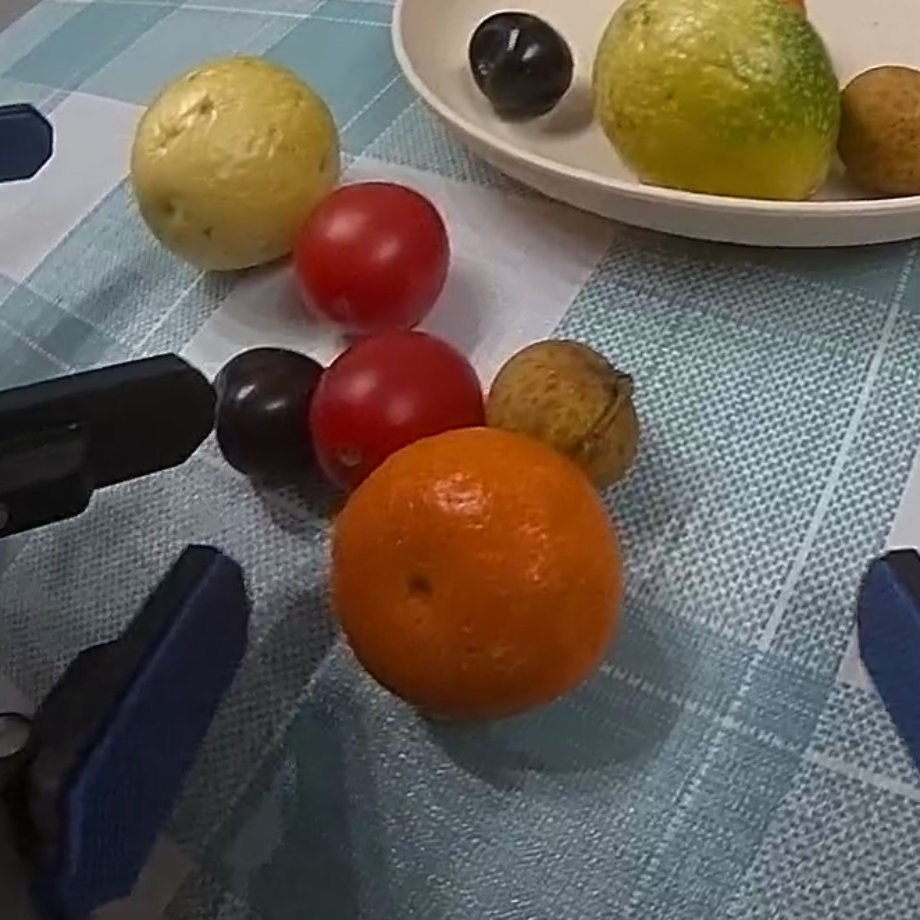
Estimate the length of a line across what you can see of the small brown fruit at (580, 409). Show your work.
Actual span ~ 2.4 cm
Opposite edges: (504, 366), (637, 441)
Apparent span = sqrt((637 - 504)**2 + (441 - 366)**2) = 153 px
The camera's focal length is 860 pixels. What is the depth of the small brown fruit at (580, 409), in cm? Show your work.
Distance = focal length * actual span / apparent span = 860 * 2.4 / 153 = 13.5 cm
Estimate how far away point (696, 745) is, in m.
0.116
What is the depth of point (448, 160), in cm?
21.1
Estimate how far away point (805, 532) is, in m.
0.135
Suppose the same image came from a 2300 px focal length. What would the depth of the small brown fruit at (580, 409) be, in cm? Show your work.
Distance = focal length * actual span / apparent span = 2300 * 2.4 / 153 = 36.1 cm
